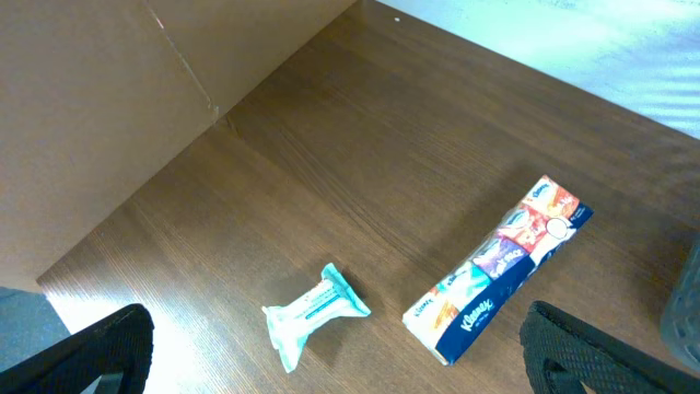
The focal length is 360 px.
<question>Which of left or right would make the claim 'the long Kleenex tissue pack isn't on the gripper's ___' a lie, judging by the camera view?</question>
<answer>Right.</answer>
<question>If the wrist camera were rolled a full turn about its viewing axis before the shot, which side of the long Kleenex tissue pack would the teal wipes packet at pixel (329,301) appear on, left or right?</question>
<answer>Left.</answer>
